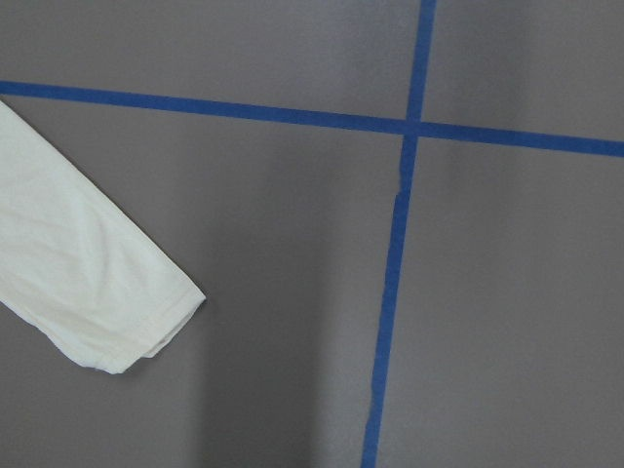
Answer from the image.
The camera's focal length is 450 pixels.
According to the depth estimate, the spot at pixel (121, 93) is 0.326 metres from the camera.
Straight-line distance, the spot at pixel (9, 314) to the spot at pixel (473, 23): 0.397 metres.
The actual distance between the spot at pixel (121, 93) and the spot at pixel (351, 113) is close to 0.167 metres.
